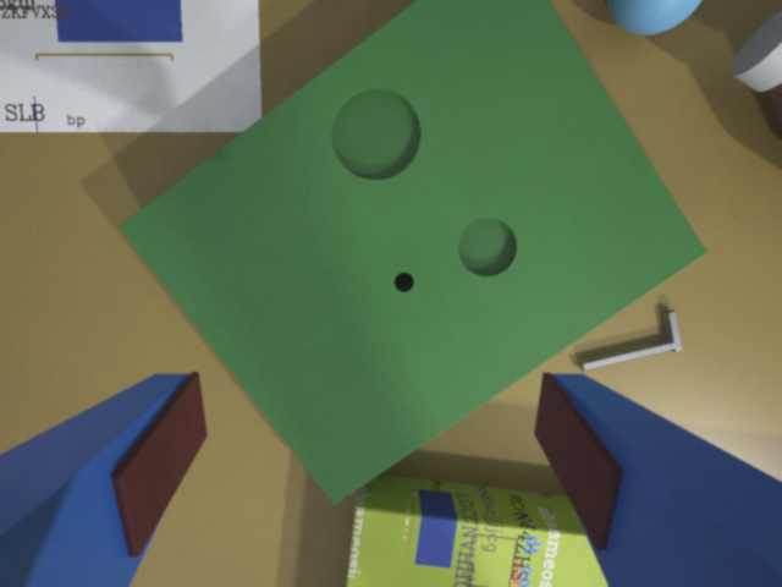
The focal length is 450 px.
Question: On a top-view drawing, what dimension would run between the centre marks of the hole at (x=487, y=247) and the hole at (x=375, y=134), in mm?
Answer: 70 mm

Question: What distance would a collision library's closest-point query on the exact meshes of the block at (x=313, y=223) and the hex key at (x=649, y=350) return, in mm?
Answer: 20 mm

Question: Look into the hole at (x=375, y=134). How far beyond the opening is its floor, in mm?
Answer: 4 mm

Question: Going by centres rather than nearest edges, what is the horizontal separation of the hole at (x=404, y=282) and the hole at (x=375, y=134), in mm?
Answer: 66 mm

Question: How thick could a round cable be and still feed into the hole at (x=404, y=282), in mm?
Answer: 9 mm

